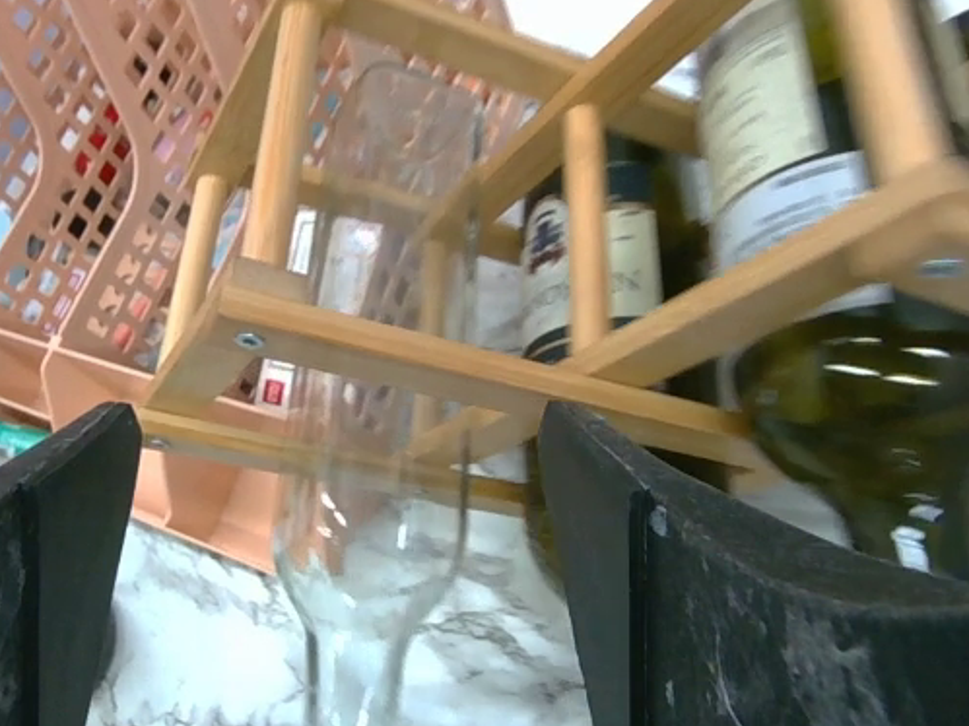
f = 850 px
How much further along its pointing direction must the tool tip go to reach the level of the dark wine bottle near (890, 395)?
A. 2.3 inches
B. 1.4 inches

B

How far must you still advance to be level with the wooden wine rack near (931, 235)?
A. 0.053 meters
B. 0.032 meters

B

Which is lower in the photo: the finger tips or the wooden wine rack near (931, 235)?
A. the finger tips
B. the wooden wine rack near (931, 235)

A

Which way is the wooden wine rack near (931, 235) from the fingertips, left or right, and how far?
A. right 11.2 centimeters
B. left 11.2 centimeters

A

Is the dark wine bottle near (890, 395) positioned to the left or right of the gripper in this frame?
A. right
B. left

A

